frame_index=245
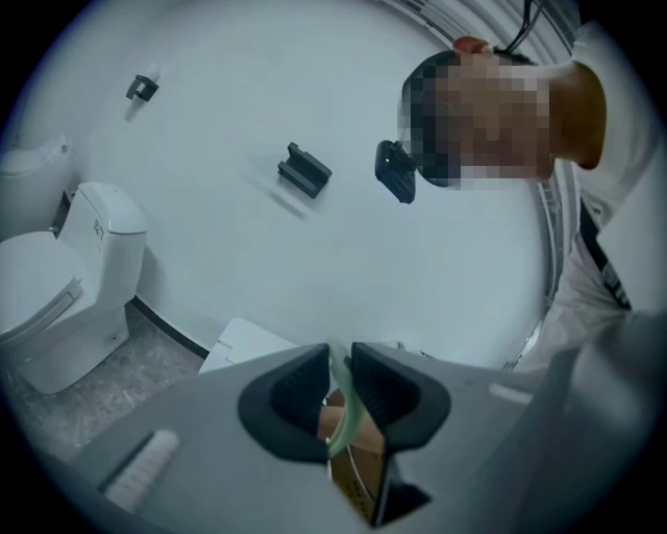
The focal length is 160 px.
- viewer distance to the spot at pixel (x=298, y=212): 22.6 inches
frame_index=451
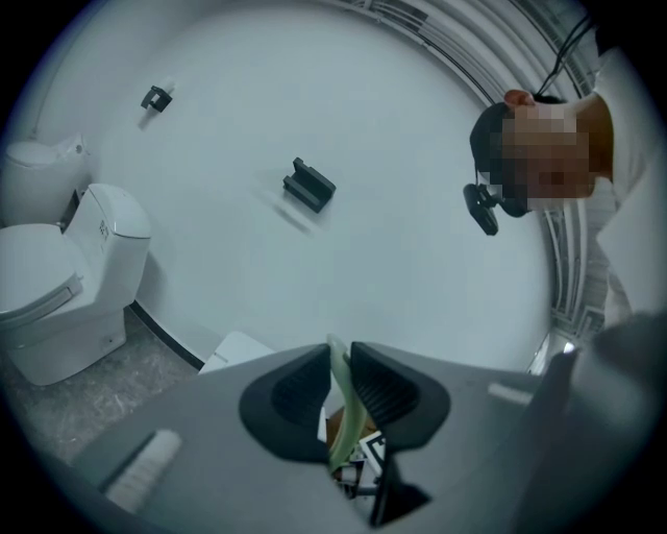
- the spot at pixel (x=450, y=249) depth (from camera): 27.5 inches
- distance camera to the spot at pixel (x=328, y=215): 23.5 inches
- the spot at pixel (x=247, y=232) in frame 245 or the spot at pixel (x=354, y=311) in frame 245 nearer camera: the spot at pixel (x=247, y=232) in frame 245
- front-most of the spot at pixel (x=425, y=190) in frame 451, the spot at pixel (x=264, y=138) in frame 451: the spot at pixel (x=264, y=138) in frame 451
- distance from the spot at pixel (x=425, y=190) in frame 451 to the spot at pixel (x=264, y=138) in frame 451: 29.4 inches
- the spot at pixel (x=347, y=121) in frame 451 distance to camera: 21.3 inches
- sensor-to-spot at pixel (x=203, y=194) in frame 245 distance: 19.0 inches
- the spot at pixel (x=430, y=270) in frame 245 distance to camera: 29.3 inches
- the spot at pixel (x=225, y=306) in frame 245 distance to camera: 24.2 inches
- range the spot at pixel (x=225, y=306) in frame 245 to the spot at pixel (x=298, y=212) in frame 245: 20.9 inches
